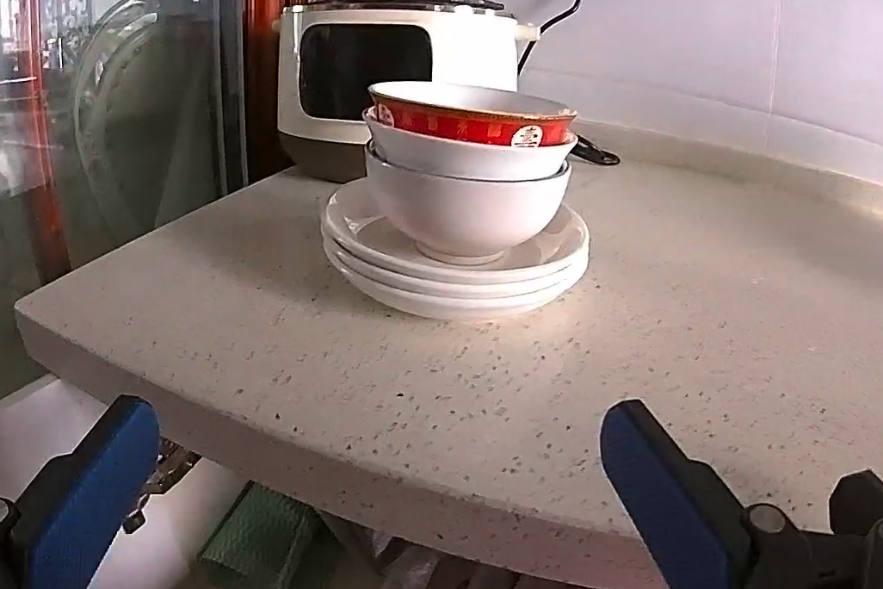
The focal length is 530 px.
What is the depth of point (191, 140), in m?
0.606
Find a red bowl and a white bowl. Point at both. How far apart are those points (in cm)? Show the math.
Red bowl: at (466, 113), depth ~ 22.3 cm
White bowl: at (452, 218), depth ~ 24.2 cm
Difference in the image plane ~ 4.5 cm
Depth difference = 24.2 - 22.3 = 1.9 cm
Distance = sqrt(difference in the image plane**2 + depth difference**2) = sqrt(4.5**2 + 1.9**2) = 4.9 cm
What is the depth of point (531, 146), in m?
0.228
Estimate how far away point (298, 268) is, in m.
0.326
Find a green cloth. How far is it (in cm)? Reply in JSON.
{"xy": [274, 552], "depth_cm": 42.6}
